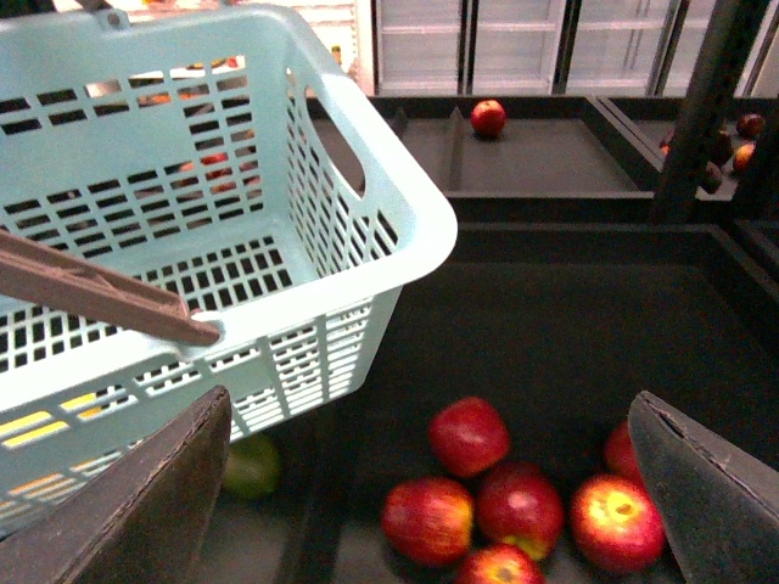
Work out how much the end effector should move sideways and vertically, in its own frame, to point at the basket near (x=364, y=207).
Left 24 mm, down 30 mm
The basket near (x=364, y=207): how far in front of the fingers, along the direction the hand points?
206 mm
